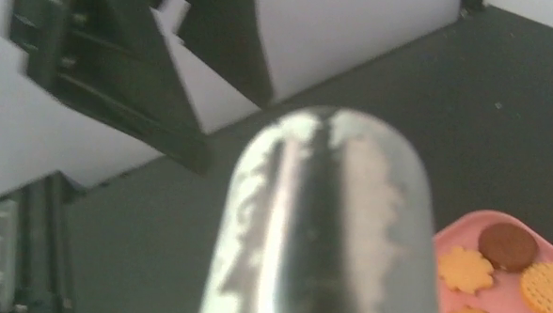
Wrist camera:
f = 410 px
### what is distance of the surface at column 145, row 181 to the camera
[centimeters]
52.2 centimeters

### Which one is more in the foreground, the surface at column 253, row 87 or the surface at column 500, row 33?
the surface at column 253, row 87

### What's the distance to the surface at column 433, row 121 from the camera position in centimeters?
48.3 centimeters

